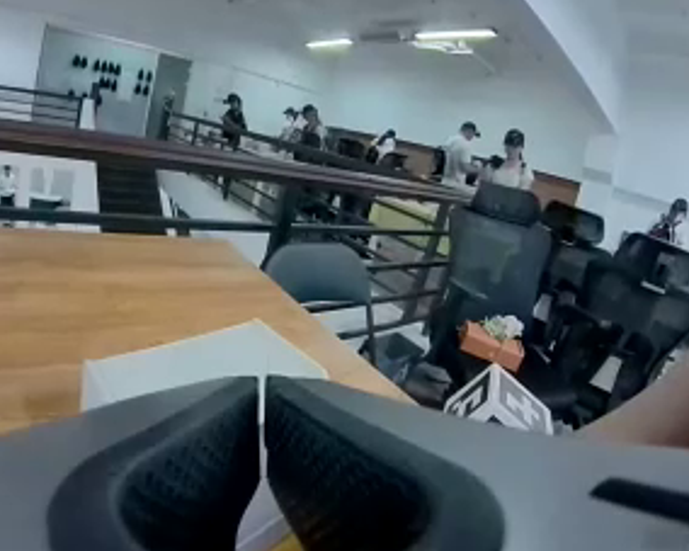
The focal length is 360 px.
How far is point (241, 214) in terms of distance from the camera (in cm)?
423.6

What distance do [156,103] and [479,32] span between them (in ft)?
16.829

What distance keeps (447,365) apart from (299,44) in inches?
244.57

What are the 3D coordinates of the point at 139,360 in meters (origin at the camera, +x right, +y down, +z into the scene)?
(-0.219, 0.102, 0.365)

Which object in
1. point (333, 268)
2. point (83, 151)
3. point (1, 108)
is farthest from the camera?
point (1, 108)

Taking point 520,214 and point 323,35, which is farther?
point 323,35

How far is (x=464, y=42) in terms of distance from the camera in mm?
4793

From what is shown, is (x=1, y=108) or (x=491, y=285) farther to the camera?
(x=1, y=108)

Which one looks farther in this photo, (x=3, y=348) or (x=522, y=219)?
(x=522, y=219)

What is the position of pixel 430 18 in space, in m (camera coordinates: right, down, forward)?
(1.525, -3.895, 4.894)

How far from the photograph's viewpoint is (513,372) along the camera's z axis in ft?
5.199

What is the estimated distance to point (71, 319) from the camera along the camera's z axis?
0.474 metres

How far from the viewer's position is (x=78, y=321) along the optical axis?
47.9cm

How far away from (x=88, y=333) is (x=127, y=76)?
6.161 meters

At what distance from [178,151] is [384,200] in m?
2.426

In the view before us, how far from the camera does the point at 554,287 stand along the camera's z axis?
212.3 cm

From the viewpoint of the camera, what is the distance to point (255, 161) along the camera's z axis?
1.128 m

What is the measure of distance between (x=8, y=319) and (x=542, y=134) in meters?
6.312

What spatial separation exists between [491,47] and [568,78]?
112.92 inches

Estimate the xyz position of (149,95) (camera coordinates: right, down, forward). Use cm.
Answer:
(-318.3, -294.2, 497.6)

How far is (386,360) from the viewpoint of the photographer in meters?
1.749

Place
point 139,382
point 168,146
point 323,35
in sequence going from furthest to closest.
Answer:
point 323,35
point 168,146
point 139,382

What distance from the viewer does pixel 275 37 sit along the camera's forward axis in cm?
544.6
